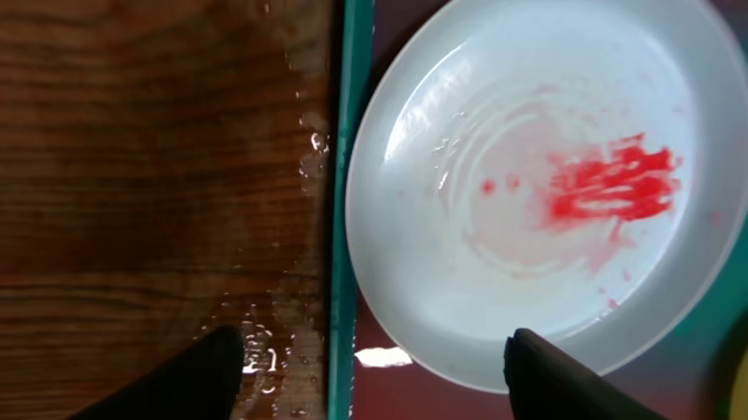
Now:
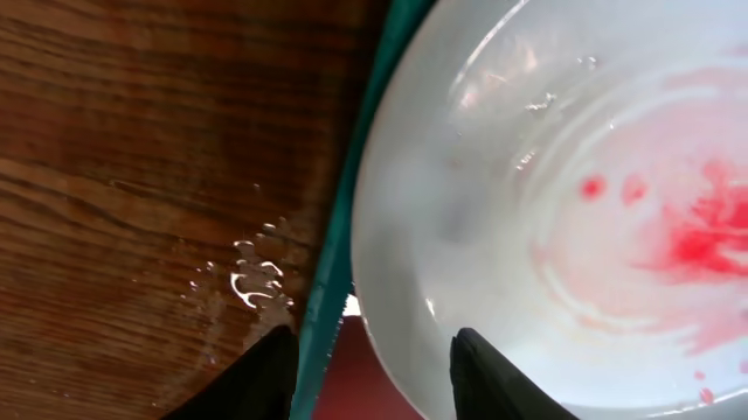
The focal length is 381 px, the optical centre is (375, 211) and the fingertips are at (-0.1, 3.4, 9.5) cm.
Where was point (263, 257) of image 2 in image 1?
[287, 295]
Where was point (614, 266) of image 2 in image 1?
[519, 233]
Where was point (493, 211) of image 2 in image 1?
[437, 217]
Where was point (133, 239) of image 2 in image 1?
[191, 307]
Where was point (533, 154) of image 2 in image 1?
[446, 176]
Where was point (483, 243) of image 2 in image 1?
[433, 242]
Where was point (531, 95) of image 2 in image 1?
[433, 142]
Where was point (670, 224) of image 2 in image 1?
[542, 196]
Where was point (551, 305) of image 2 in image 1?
[490, 270]
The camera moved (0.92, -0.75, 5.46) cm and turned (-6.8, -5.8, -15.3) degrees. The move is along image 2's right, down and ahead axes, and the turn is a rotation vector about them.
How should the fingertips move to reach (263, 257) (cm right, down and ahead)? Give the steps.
Match in image 1: (287, 295)
Lens distortion: small
Without the rotation = (287, 295) rotated by (6.8, 5.8, 15.3) degrees = (315, 228)
Disparity in x = 315 - 263 = 52 px
Pixels from centre = 315 - 375 = -60 px
Depth = (focal length * move right - pixels from centre * move ahead) / disparity = (381 * 0.92 - (-60) * 5.46) / 52 = (350.52 - (-327.6)) / 52 = 678.12 / 52 = 13.0 cm
Right of the camera = (x - centre x) * depth / focal length = (263 - 375) * 13.0 / 381 = -3.8 cm
Down from the camera = (y - centre y) * depth / focal length = (257 - 211) * 13.0 / 381 = 1.6 cm
From the fingertips = (right, down, depth) - fingertips = (-3.8, 1.6, 13.0) - (-0.1, 3.4, 9.5) = (-3.7, -1.8, 3.5) cm
Between the fingers? no
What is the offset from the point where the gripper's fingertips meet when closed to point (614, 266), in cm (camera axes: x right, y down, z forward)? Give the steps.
Match in image 1: (519, 233)
Lens distortion: small
Without the rotation = (519, 233) rotated by (6.8, 5.8, 15.3) degrees = (558, 232)
Disparity in x = 558 - 614 = -56 px
Pixels from centre = 558 - 375 = 183 px
Depth = (focal length * move right - pixels from centre * move ahead) / disparity = (381 * 0.92 - 183 * 5.46) / (-56) = (350.52 - 999.18) / (-56) = -648.66 / (-56) = 11.6 cm
Right of the camera = (x - centre x) * depth / focal length = (614 - 375) * 11.6 / 381 = 7.3 cm
Down from the camera = (y - centre y) * depth / focal length = (266 - 211) * 11.6 / 381 = 1.7 cm
From the fingertips = (right, down, depth) - fingertips = (7.3, 1.7, 11.6) - (-0.1, 3.4, 9.5) = (7.4, -1.7, 2.1) cm
Between the fingers? no
